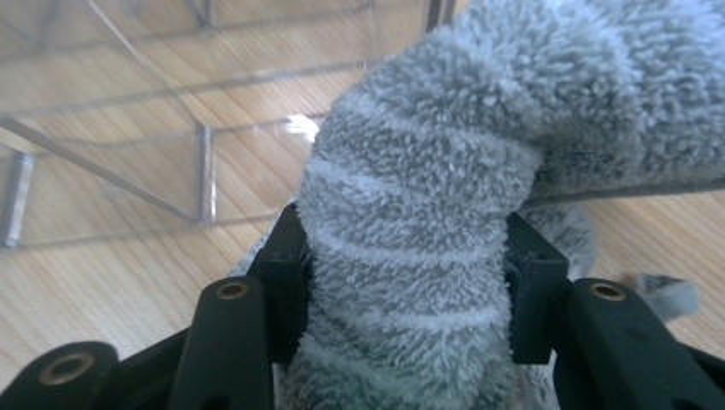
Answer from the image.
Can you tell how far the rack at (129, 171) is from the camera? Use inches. 6.1 inches.
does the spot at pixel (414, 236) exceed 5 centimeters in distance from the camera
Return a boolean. True
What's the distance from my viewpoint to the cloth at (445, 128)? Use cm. 6.8 centimeters.
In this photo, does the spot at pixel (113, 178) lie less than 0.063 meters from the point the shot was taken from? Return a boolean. False
